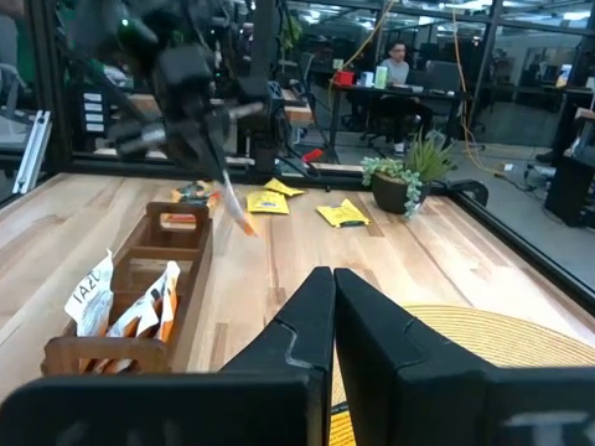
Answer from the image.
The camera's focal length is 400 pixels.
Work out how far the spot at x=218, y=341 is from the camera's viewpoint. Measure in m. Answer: 0.353 m.
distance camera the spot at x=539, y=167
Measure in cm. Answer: 425.0 cm.
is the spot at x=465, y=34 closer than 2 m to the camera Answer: Nope.
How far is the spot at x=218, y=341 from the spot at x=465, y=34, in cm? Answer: 485.9 cm.
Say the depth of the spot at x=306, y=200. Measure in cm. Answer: 69.8 cm.
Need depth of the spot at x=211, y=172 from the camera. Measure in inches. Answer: 17.4 in.
